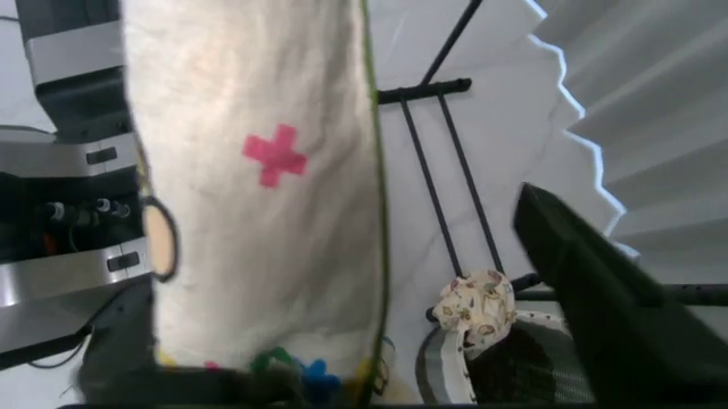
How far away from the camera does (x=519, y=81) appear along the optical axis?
1.36m

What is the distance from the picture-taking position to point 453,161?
4.037ft

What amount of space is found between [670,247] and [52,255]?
1.46 m

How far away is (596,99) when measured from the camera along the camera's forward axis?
4.234 ft

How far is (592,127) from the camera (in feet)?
4.23

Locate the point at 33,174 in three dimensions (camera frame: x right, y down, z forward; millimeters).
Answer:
(-270, -26, 298)

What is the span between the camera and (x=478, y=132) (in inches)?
50.18

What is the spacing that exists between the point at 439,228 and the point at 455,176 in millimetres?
188

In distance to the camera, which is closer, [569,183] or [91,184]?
[91,184]

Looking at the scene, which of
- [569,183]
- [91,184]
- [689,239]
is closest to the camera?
[91,184]

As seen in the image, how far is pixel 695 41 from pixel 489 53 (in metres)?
0.58

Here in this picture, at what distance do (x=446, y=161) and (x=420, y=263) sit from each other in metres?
0.35

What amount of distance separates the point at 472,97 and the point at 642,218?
68.7 centimetres

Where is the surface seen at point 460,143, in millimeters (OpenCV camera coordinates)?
(335, -212, 1250)

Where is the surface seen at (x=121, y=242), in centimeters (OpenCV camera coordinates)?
(-21.8, 3.3, 32.9)

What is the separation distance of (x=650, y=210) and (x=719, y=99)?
37.1 cm

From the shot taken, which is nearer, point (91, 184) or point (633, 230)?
point (91, 184)

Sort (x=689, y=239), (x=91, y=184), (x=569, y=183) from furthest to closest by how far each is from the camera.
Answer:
1. (x=569, y=183)
2. (x=689, y=239)
3. (x=91, y=184)

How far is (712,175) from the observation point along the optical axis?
987 millimetres

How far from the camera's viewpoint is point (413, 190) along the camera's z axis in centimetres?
118.6

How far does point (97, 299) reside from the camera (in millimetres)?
322

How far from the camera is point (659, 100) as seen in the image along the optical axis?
3.533ft

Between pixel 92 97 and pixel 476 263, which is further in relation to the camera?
pixel 476 263
